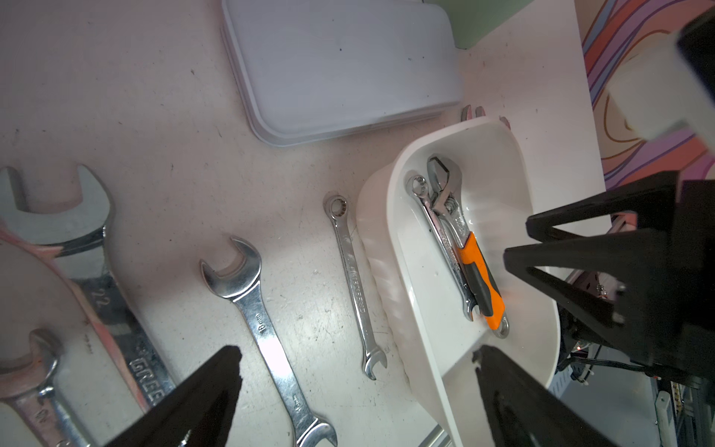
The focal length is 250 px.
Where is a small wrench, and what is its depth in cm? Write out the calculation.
Location: (373, 352)
Opposite edges: (334, 195), (374, 364)
Span in pixels = √((374 - 334)² + (364 - 195)²) = 174 px
Actual span ≈ 13.9 cm
Distance = focal length · actual span / span in pixels = 250 · 13.9 / 174 = 20.0 cm
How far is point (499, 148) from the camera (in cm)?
23.6
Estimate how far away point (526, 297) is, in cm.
26.7
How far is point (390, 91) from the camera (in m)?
0.20
